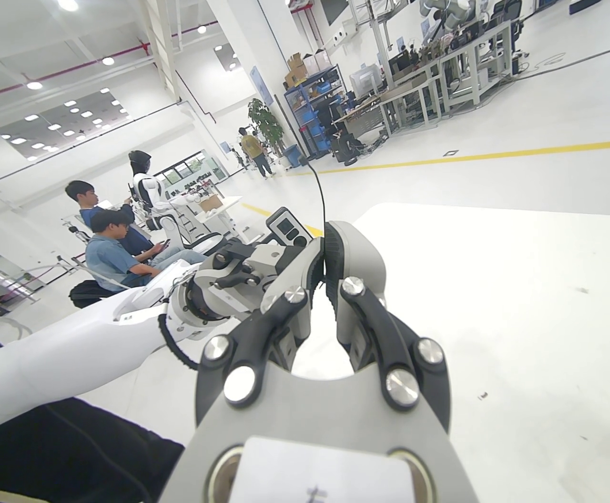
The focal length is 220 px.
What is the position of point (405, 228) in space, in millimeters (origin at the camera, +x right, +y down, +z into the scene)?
(225, -17, 576)

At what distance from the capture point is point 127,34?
4.71m

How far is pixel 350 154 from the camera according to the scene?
3861 mm

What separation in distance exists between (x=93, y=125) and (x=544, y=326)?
779.3 cm

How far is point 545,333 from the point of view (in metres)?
0.28

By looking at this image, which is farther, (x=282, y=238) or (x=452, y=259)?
(x=452, y=259)

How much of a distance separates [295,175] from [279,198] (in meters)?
1.27

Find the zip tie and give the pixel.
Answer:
(323, 201)

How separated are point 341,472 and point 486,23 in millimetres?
4743

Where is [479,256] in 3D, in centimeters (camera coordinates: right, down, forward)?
(30.1, 4.0, 40.7)

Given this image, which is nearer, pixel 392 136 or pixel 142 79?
pixel 392 136

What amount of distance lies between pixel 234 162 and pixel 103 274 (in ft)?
17.65

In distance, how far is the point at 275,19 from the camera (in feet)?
14.04

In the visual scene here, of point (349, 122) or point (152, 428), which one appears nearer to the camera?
point (152, 428)

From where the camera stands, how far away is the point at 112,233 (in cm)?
193.9

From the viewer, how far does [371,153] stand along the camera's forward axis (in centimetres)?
376.2

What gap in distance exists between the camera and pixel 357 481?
0.138ft

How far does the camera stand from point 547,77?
2.83 m
